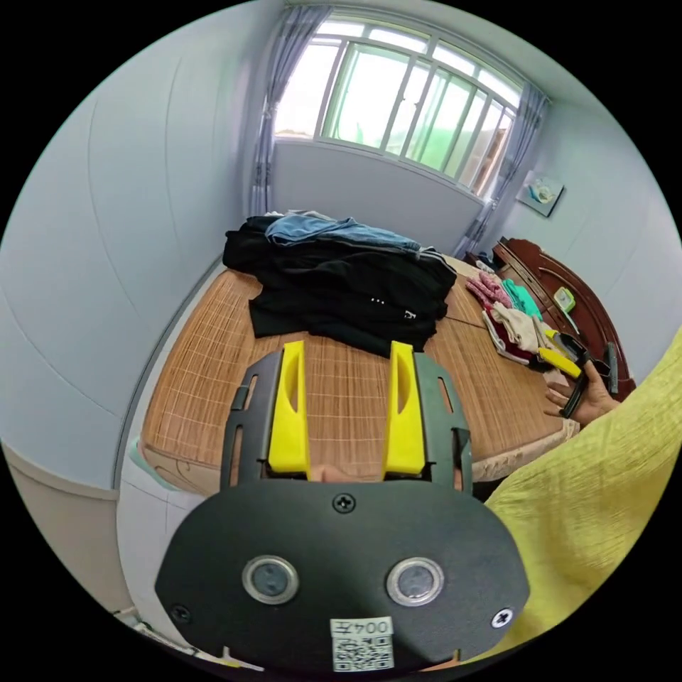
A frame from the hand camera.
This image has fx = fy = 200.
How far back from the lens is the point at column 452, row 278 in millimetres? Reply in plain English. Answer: The range from the camera to the point at column 452, row 278 is 1188 millimetres.
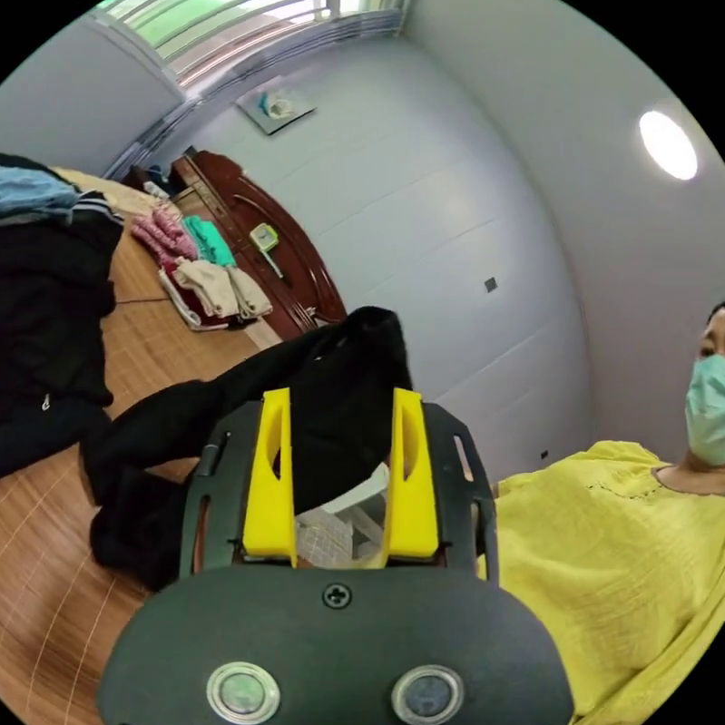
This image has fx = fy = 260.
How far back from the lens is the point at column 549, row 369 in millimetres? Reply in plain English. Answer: The range from the camera to the point at column 549, row 369 is 2856 millimetres.
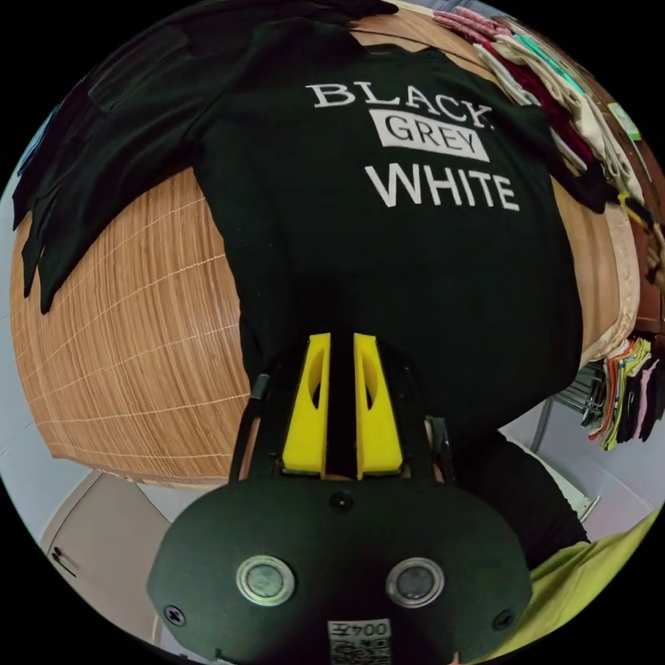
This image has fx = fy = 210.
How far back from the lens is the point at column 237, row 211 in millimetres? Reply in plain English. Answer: The range from the camera to the point at column 237, row 211 is 156 millimetres.
